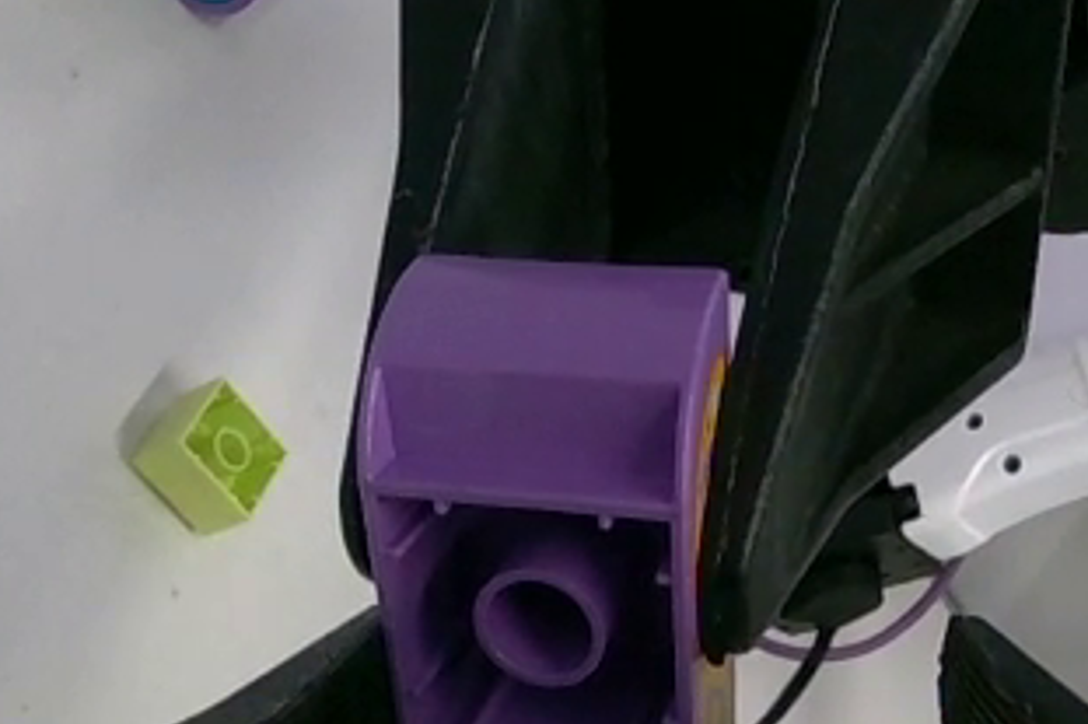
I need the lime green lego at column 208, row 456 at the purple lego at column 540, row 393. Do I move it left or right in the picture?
right
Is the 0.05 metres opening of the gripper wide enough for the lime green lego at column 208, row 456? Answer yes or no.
yes
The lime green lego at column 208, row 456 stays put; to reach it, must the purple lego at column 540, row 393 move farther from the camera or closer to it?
farther
